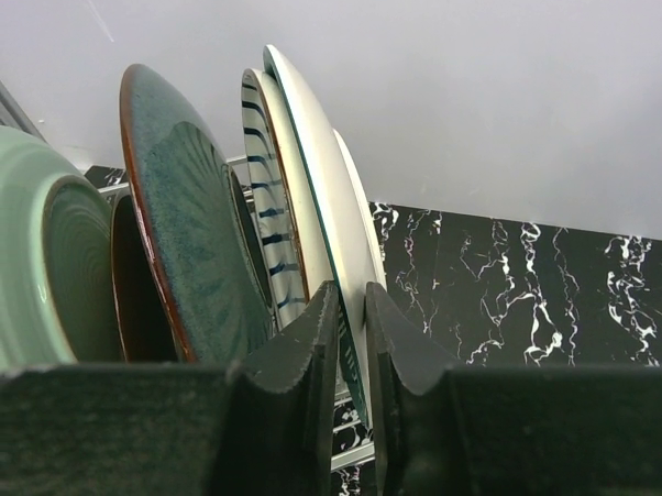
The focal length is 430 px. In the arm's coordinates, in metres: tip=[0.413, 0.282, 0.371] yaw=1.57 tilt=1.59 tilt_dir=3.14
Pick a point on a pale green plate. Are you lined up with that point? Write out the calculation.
Pale green plate: at (44, 265)
Where the gripper would land, going straight down: (351, 292)
Offset right in the picture ≈ -0.138 m
Offset up in the picture ≈ 0.032 m
Picture right, in the arm's axes = (cos(yaw), sin(yaw)) = (cos(1.57), sin(1.57)) = (0.001, 1.000)
Picture up, in the arm's axes = (-sin(yaw), cos(yaw)) = (-1.000, 0.001)
Move = offset right × picture right + offset up × picture up = -0.138 × (0.001, 1.000) + 0.032 × (-1.000, 0.001) = (-0.032, -0.138) m
Goal = tip + move = (0.413, 0.282) + (-0.032, -0.138) = (0.381, 0.144) m
Length of the move = √((-0.032)² + (-0.138)²) = 0.142 m
Lined up (within 0.02 m)? 0.142 ≥ 0.02, so no
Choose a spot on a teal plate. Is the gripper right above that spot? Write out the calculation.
Teal plate: at (187, 222)
Where the gripper would land, going straight down: (351, 292)
Offset right in the picture ≈ -0.064 m
Offset up in the picture ≈ 0.031 m
Picture right, in the arm's axes = (cos(yaw), sin(yaw)) = (cos(1.57), sin(1.57)) = (0.001, 1.000)
Picture up, in the arm's axes = (-sin(yaw), cos(yaw)) = (-1.000, 0.001)
Move = offset right × picture right + offset up × picture up = -0.064 × (0.001, 1.000) + 0.031 × (-1.000, 0.001) = (-0.031, -0.064) m
Goal = tip + move = (0.413, 0.282) + (-0.031, -0.064) = (0.382, 0.218) m
Length of the move = √((-0.031)² + (-0.064)²) = 0.071 m
Lined up (within 0.02 m)? 0.071 ≥ 0.02, so no
